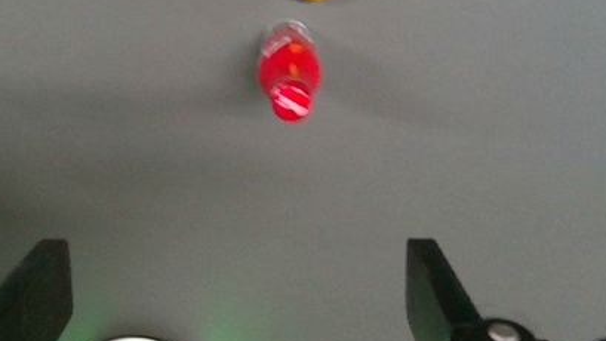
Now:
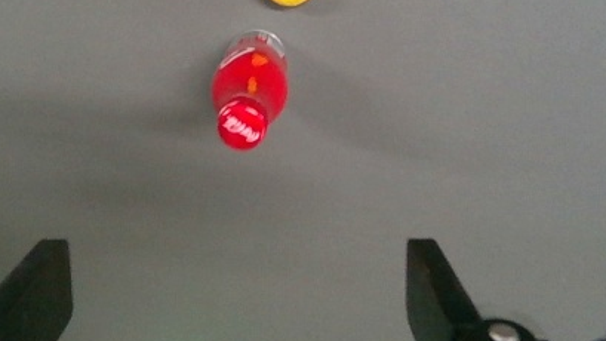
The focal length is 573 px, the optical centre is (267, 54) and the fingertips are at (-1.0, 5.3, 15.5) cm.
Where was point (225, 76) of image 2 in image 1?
[269, 62]
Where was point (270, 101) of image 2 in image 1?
[309, 81]
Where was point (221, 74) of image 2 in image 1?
[265, 61]
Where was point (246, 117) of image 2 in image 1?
[294, 95]
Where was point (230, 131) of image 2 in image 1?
[283, 107]
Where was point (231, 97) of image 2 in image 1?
[277, 79]
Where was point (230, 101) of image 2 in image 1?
[277, 82]
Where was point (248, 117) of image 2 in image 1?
[295, 95]
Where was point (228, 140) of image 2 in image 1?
[281, 114]
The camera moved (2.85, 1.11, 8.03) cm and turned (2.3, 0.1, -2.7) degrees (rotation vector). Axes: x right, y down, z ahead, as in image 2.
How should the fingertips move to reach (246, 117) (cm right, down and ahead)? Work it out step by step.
In image 1: (294, 95)
Lens distortion: small
Without the rotation = (294, 95) rotated by (-2.3, -0.1, 2.7) degrees = (291, 119)
Disparity in x = 291 − 246 = 45 px
Pixels from centre = 291 − 267 = 24 px
Depth = (focal length × move right − pixels from centre × move ahead) ÷ disparity = (573 × 2.85 − 24 × 8.03) ÷ 45 = (1633.05 − 192.72) ÷ 45 = 1440.33 ÷ 45 = 32.0 cm
Right of the camera = (x − centre x) × depth ÷ focal length = (246 − 267) × 32.0 ÷ 573 = -1.2 cm
Down from the camera = (y − centre y) × depth ÷ focal length = (117 − 54) × 32.0 ÷ 573 = 3.5 cm
Offset = (right, down, depth) − fingertips = (-1.2, 3.5, 32.0) − (-1.0, 5.3, 15.5) = (-0.2, -1.8, 16.5) cm
Would the fingertips close on that exact spot? no
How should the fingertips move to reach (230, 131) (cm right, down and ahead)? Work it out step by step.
In image 1: (283, 107)
Lens distortion: small
Without the rotation = (283, 107) rotated by (-2.3, -0.1, 2.7) degrees = (279, 131)
Disparity in x = 279 − 230 = 49 px
Pixels from centre = 279 − 267 = 12 px
Depth = (focal length × move right − pixels from centre × move ahead) ÷ disparity = (573 × 2.85 − 12 × 8.03) ÷ 49 = (1633.05 − 96.36) ÷ 49 = 1536.69 ÷ 49 = 31.4 cm
Right of the camera = (x − centre x) × depth ÷ focal length = (230 − 267) × 31.4 ÷ 573 = -2.0 cm
Down from the camera = (y − centre y) × depth ÷ focal length = (131 − 54) × 31.4 ÷ 573 = 4.2 cm
Offset = (right, down, depth) − fingertips = (-2.0, 4.2, 31.4) − (-1.0, 5.3, 15.5) = (-1.0, -1.1, 15.9) cm
Would the fingertips close on that exact spot? no
